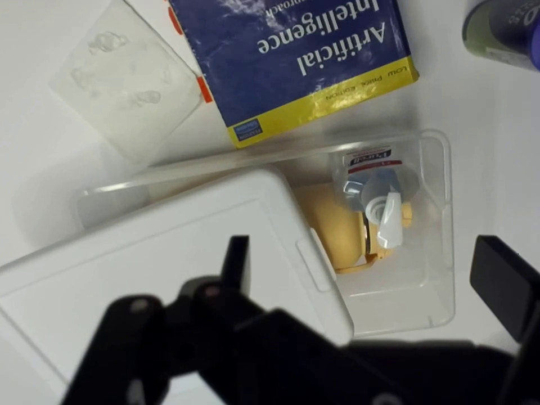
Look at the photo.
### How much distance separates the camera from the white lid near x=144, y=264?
Depth: 14.8 in.

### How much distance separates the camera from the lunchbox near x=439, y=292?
Depth: 16.8 in.

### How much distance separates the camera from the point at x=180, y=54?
Depth: 16.5 in.

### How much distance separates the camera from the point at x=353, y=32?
Depth: 14.2 in.

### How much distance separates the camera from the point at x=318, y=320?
Depth: 15.1 in.

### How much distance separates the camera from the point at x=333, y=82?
Depth: 14.9 in.

